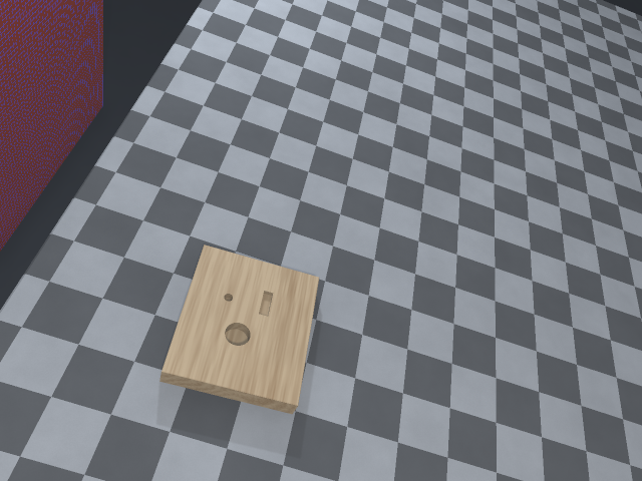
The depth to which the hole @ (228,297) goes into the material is 0.7 cm.
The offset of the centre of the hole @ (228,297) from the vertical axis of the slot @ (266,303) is 3.1 cm.
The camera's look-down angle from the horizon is 49°.
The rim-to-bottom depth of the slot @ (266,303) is 0.4 cm.
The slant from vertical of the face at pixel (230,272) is 90°.
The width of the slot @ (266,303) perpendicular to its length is 0.8 cm.
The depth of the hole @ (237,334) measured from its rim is 1.1 cm.
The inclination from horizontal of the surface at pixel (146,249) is 0°.
